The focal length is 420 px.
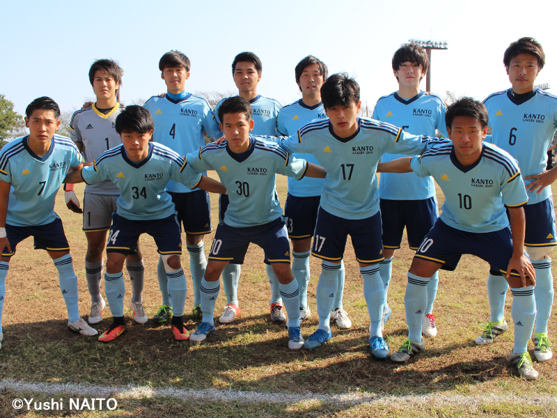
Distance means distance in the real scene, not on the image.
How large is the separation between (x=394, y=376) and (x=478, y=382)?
1.98 feet

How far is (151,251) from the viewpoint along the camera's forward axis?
7.55m

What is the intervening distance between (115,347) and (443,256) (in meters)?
3.00

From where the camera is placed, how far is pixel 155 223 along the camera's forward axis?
4.00 metres

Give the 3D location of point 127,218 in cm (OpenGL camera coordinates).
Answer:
(-144, -9, -399)

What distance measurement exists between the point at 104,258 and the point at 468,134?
567 centimetres

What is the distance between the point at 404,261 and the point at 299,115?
11.2ft

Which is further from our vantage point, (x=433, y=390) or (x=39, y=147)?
(x=39, y=147)

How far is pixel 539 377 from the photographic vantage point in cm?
313

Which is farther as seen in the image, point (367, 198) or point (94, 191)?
point (94, 191)

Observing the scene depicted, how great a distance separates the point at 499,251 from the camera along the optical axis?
3260 mm

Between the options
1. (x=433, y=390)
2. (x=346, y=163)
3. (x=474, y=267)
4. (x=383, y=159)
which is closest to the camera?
(x=433, y=390)

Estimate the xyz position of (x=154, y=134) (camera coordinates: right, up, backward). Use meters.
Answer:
(-1.32, 0.79, -4.46)

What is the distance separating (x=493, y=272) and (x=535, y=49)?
1.97 m

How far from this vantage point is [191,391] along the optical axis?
3.07m

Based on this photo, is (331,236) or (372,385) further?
(331,236)

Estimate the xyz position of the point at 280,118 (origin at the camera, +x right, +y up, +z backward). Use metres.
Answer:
(0.03, 0.96, -4.45)

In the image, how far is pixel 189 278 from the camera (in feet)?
20.1

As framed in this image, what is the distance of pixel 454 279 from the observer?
18.5 ft

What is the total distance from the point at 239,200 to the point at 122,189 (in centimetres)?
113

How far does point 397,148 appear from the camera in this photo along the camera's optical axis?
140 inches

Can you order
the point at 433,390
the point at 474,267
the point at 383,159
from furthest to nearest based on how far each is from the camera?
1. the point at 474,267
2. the point at 383,159
3. the point at 433,390

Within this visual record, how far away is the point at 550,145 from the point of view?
388 cm
